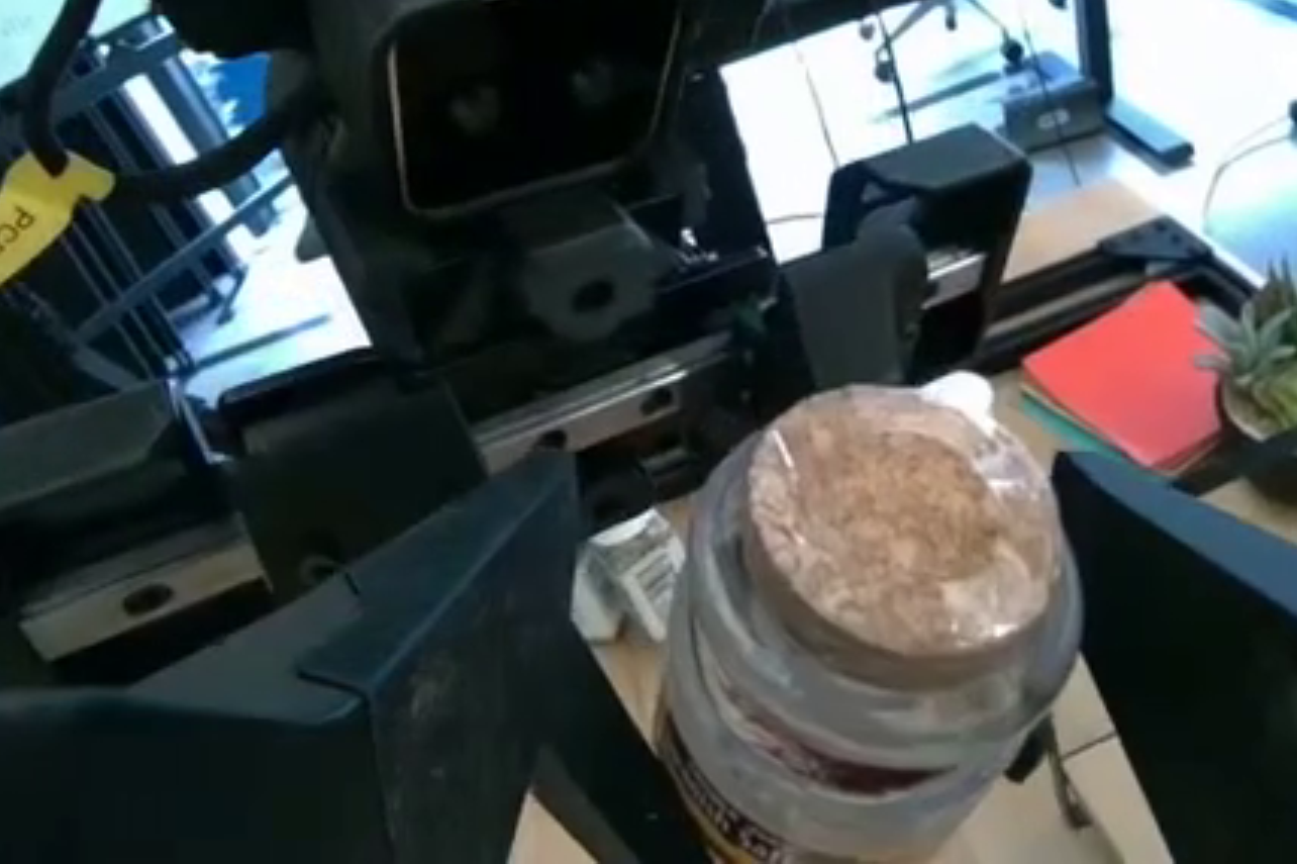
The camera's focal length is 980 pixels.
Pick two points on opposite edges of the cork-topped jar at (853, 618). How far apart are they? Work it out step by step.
Actual span ≈ 4.1 cm
Edges: (674, 618), (1077, 618)
Span in pixels = 1077 - 674 = 403 px
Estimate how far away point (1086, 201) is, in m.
0.836
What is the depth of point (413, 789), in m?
0.065
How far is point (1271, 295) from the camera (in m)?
0.554
